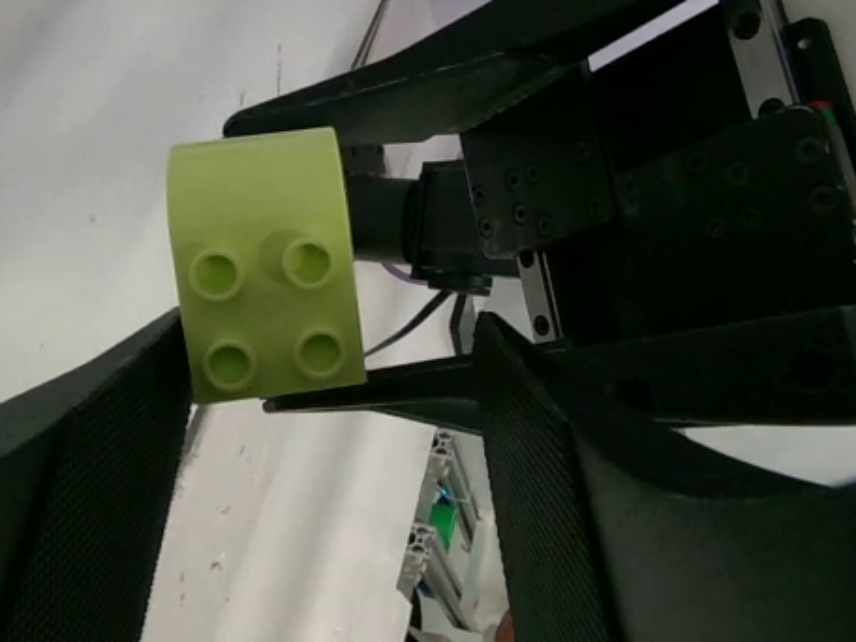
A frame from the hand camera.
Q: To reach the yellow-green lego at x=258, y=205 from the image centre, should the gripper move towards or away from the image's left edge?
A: towards
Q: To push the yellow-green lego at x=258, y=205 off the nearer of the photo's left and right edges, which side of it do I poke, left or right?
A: right
